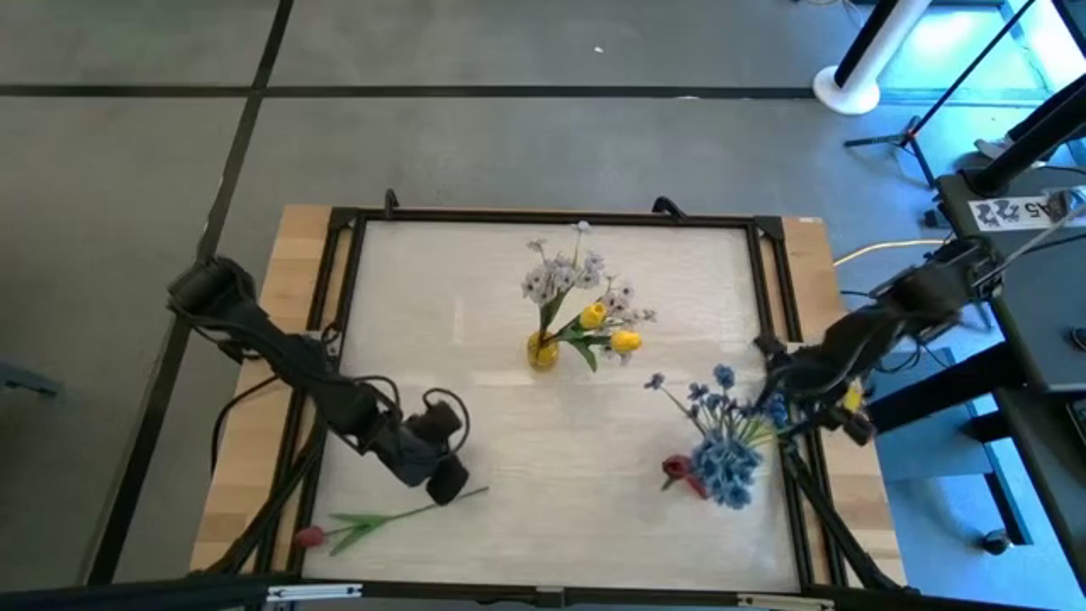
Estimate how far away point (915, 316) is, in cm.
62.1
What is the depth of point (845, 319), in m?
0.596
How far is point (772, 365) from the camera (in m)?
0.722
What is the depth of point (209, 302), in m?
0.699
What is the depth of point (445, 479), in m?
0.797
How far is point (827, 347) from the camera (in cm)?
67.3
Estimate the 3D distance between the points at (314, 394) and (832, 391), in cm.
64.7
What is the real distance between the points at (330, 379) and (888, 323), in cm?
67.7
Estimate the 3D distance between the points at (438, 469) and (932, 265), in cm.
71.4
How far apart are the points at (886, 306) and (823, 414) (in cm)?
15.9
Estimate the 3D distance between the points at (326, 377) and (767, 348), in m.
0.590
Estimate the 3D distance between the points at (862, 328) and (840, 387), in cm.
8.0
